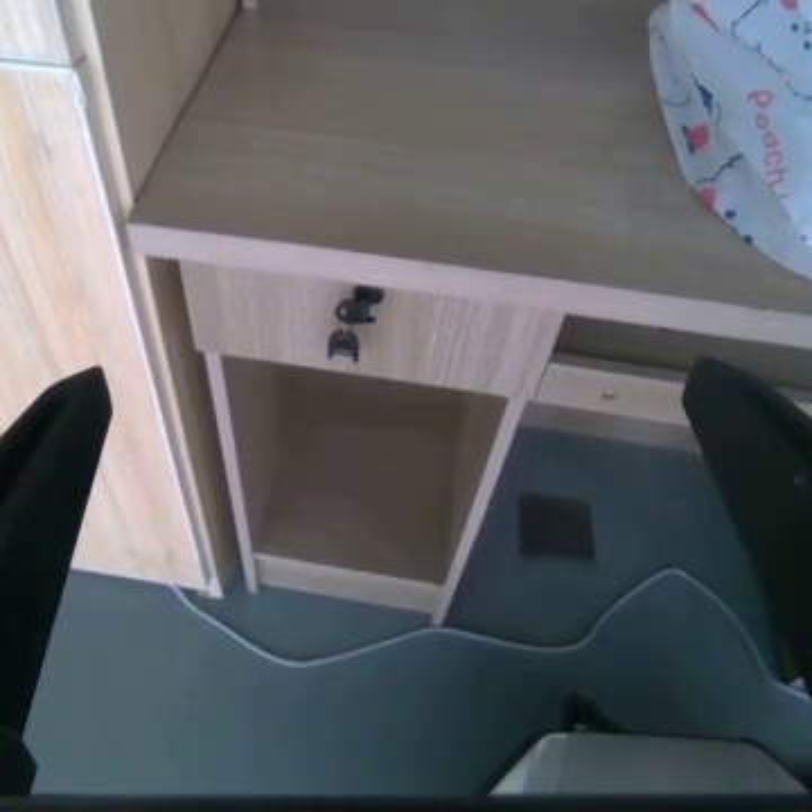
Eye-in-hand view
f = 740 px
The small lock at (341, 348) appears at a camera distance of 592 mm.
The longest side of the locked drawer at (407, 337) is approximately 294 mm.
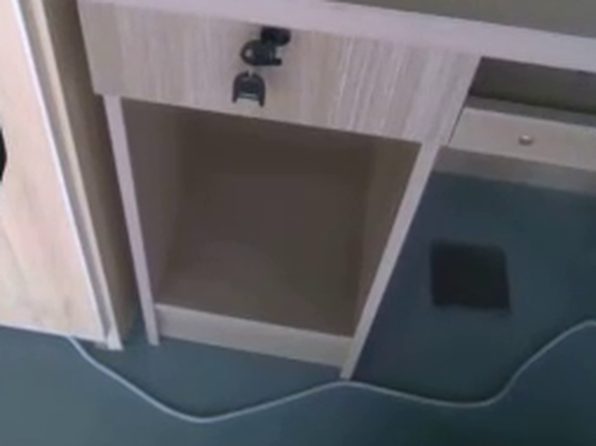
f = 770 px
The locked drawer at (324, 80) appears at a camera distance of 596 mm.
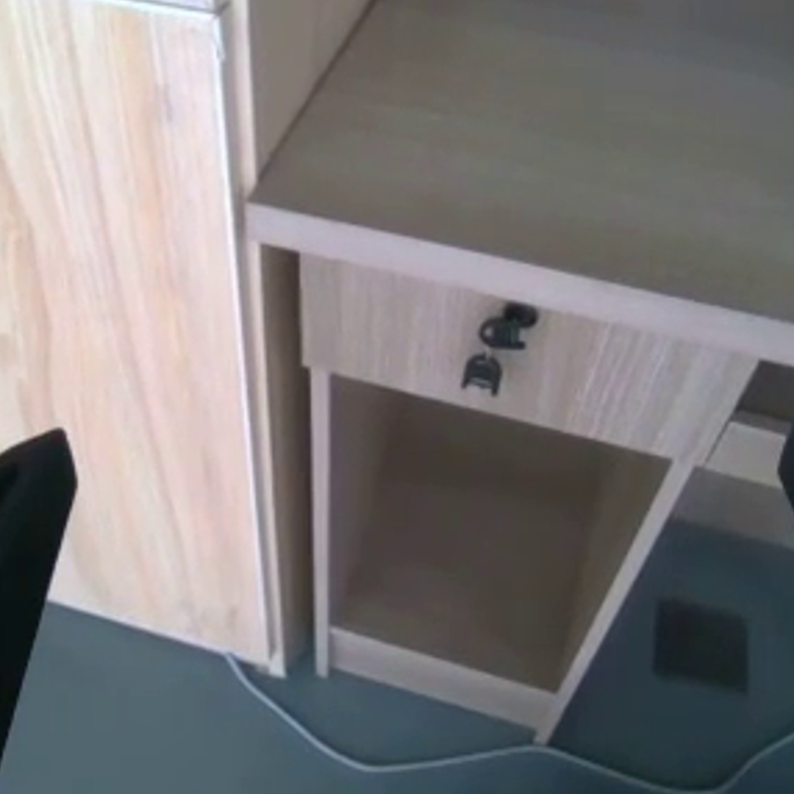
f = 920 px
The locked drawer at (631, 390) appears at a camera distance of 611 mm.
